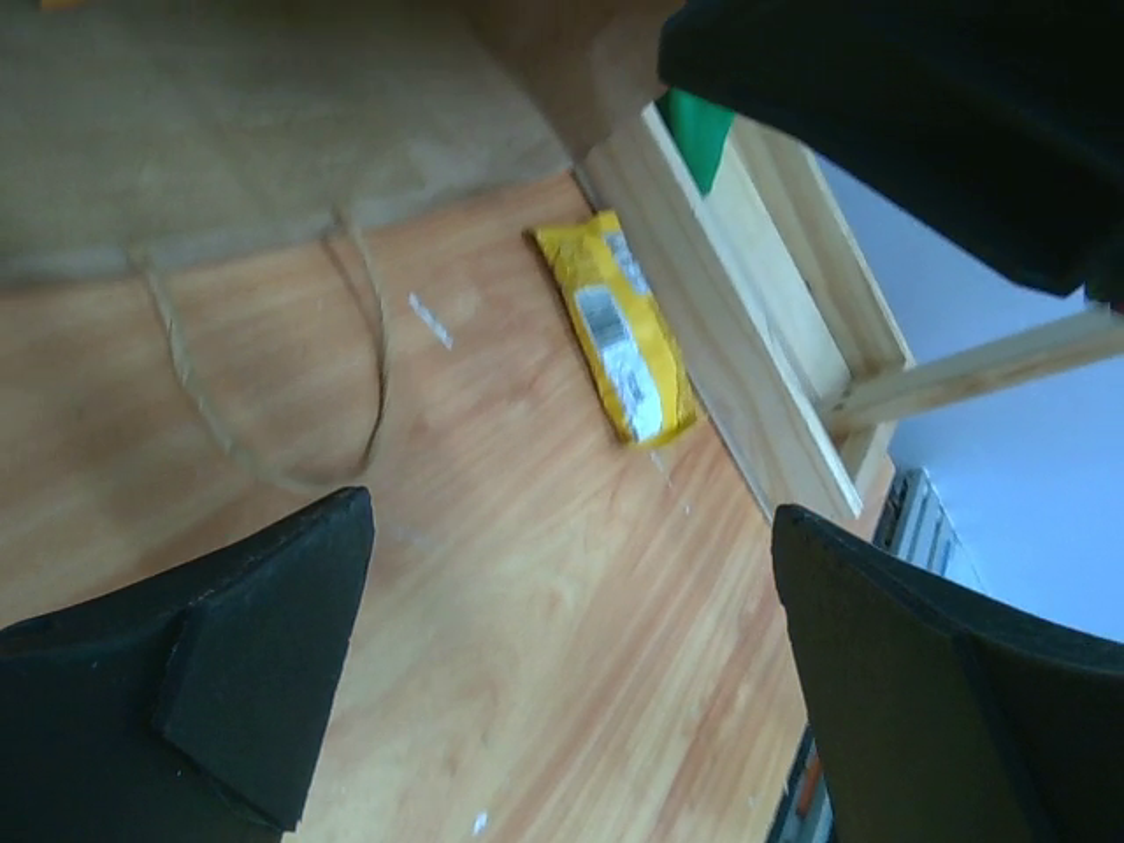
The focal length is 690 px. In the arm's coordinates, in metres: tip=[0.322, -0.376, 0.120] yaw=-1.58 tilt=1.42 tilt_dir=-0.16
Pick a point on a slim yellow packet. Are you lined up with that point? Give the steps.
Slim yellow packet: at (619, 343)
Going straight down, the gripper lands at: (339, 597)
Offset right in the picture ≈ 0.109 m
Offset up in the picture ≈ 0.141 m
Picture right, in the arm's axes = (cos(yaw), sin(yaw)) = (cos(-1.58), sin(-1.58)) = (-0.009, -1.000)
Picture up, in the arm's axes = (-sin(yaw), cos(yaw)) = (1.000, -0.009)
Move = offset right * picture right + offset up * picture up = 0.109 * (-0.009, -1.000) + 0.141 * (1.000, -0.009) = (0.140, -0.110) m
New position = tip + move = (0.322, -0.376) + (0.140, -0.110) = (0.462, -0.486) m
Distance to move = sqrt(0.140^2 + (-0.110)^2) = 0.178 m
Lined up (within 0.02 m)? 0.178 >= 0.02, so no
